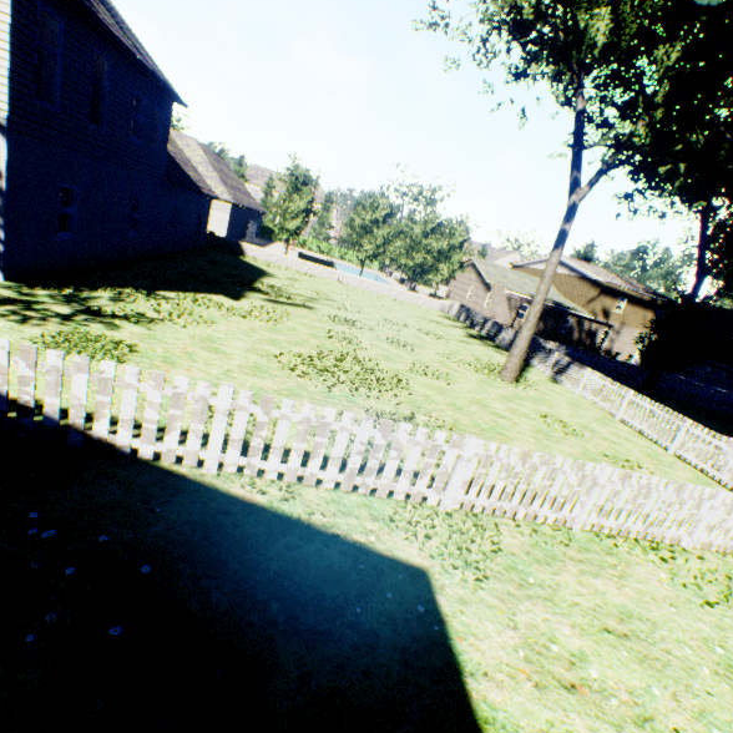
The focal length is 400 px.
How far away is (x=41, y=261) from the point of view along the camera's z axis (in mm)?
11471

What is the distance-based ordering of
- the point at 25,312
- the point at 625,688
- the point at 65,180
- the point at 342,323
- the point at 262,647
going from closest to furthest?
the point at 262,647
the point at 625,688
the point at 25,312
the point at 65,180
the point at 342,323

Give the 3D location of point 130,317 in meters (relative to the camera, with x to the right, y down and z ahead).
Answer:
(-6.01, -1.25, 10.34)

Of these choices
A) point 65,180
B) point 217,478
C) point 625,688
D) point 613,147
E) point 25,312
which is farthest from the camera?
point 613,147

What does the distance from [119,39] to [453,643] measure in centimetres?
1665

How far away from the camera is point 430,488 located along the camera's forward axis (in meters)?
6.63

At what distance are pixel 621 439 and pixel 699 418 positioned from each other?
13902mm

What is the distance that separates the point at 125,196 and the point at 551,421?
17.3 meters

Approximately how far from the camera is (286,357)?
36.0 ft

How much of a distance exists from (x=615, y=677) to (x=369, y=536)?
3.01 m

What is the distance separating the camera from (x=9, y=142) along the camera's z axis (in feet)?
30.7

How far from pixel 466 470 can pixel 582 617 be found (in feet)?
7.37

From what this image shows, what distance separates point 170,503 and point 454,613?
350cm

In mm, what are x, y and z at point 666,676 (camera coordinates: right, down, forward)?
(3370, 3480, 4362)

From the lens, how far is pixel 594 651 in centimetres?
442

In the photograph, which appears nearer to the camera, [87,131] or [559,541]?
[559,541]

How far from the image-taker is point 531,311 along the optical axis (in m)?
15.4

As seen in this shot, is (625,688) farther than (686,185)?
No

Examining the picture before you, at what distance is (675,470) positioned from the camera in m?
11.5

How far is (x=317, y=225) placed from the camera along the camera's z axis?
260 ft

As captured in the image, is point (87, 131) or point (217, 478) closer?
point (217, 478)

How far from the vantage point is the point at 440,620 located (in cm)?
424

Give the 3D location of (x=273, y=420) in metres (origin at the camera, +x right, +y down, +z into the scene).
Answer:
(-1.68, 0.99, 7.28)
